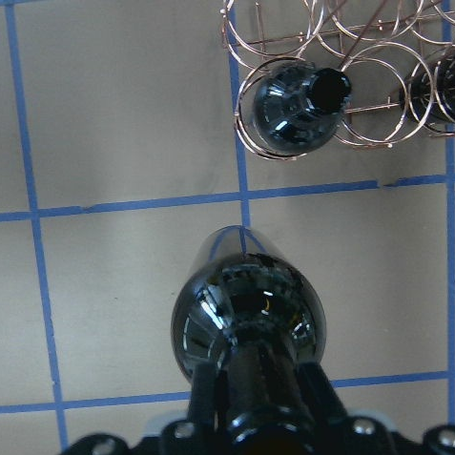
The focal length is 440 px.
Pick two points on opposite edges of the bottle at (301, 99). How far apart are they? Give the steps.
True size ≈ 7.1 cm
Edges: (286, 155), (311, 63)
Size in the image = √((311 - 286)² + (155 - 63)²) = 95 px
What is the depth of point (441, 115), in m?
0.405
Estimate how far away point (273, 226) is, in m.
0.516
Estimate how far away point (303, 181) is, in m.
0.509
